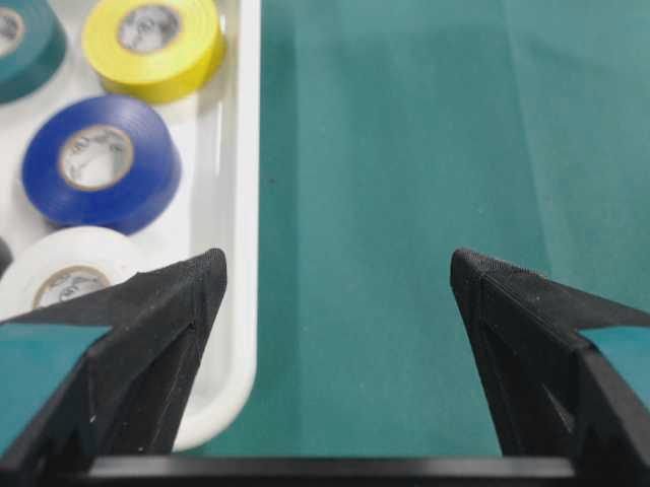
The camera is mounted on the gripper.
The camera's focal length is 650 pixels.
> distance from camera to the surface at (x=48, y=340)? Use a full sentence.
Seen from the camera, the surface at (x=48, y=340) lies at a depth of 9.9 cm.
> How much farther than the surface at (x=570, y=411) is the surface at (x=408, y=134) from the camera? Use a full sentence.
Taking the surface at (x=570, y=411) as the reference, the surface at (x=408, y=134) is farther away by 24.1 cm.
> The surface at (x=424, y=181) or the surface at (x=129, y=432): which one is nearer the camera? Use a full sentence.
Of the surface at (x=424, y=181) and the surface at (x=129, y=432), the lower depth value goes to the surface at (x=129, y=432).
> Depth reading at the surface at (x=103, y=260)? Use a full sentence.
The range from the camera to the surface at (x=103, y=260) is 29.0 cm.
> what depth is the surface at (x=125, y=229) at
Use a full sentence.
The camera depth at the surface at (x=125, y=229) is 30.9 cm.
